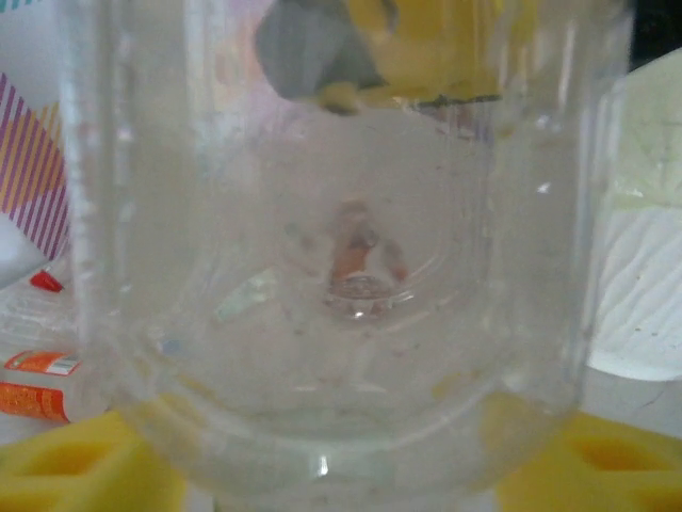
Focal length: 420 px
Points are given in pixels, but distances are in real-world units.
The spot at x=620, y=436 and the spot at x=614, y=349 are 330 millimetres apart.
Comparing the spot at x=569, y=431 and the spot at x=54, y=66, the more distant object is the spot at x=54, y=66.
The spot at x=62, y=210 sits 519 millimetres from the camera.
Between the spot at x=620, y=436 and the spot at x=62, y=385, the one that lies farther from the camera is the spot at x=62, y=385.
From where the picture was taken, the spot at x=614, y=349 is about 341 millimetres away.
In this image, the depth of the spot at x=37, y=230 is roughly 510 millimetres.
